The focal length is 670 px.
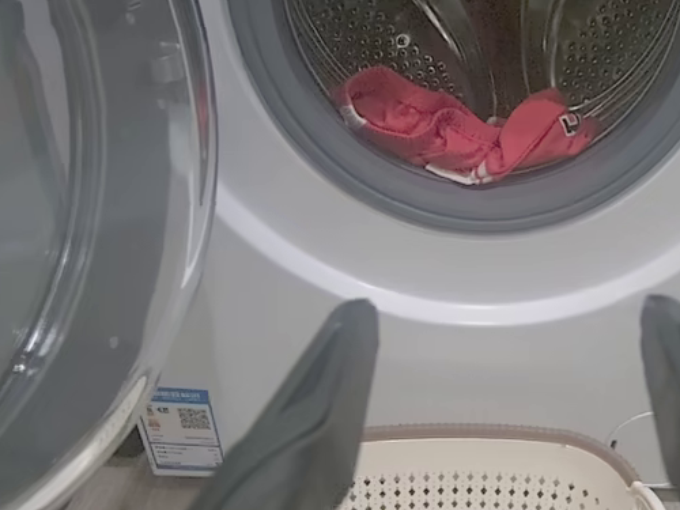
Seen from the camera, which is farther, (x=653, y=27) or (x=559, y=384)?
(x=559, y=384)

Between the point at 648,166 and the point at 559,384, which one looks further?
the point at 559,384

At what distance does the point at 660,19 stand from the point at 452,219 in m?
0.218

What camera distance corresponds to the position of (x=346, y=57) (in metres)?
0.581

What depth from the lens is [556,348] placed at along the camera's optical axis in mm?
557

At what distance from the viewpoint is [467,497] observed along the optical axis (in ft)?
1.971

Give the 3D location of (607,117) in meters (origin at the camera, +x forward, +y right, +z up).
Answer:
(0.503, 0.208, 0.111)

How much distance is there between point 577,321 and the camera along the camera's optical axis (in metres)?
0.538

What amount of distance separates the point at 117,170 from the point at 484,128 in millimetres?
312

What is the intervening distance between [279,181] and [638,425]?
390mm

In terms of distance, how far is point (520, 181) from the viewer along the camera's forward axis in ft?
1.792

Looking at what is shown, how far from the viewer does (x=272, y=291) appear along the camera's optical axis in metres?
0.580

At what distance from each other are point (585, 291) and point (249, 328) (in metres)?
0.286

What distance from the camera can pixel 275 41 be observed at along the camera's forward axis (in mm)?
492

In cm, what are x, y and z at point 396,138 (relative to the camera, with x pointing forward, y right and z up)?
(57.8, 4.8, 9.9)

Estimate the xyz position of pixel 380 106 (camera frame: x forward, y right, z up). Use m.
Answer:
(0.585, 0.035, 0.126)

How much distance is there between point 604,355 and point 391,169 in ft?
0.798

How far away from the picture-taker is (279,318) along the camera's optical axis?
593 mm

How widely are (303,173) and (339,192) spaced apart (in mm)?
30

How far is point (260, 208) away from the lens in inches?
22.17
